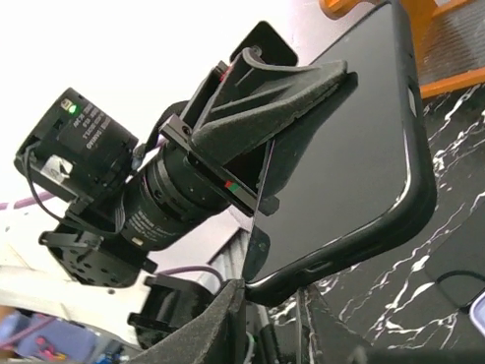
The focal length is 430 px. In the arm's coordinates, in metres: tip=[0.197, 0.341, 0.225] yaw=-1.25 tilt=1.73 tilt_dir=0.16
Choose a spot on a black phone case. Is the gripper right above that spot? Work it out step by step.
Black phone case: at (395, 226)
Going straight down, the gripper lands at: (271, 290)
Gap right in the picture ≈ 0.053 m
Gap up in the picture ≈ -0.020 m, after correcting for the viewing angle (in raw pixels, the point is above the landing spot)
Picture right, in the arm's axes = (cos(yaw), sin(yaw)) = (cos(-1.25), sin(-1.25)) = (0.315, -0.949)
Picture up, in the arm's axes = (-sin(yaw), cos(yaw)) = (0.949, 0.315)
Move = gap right × picture right + gap up × picture up = 0.053 × (0.315, -0.949) + (-0.020) × (0.949, 0.315) = (-0.002, -0.057) m
Goal = tip + move = (0.197, 0.341) + (-0.002, -0.057) = (0.195, 0.284) m
Length of the move = √((-0.002)² + (-0.057)²) = 0.057 m
Lined up (within 0.02 m)? 0.057 ≥ 0.02, so no
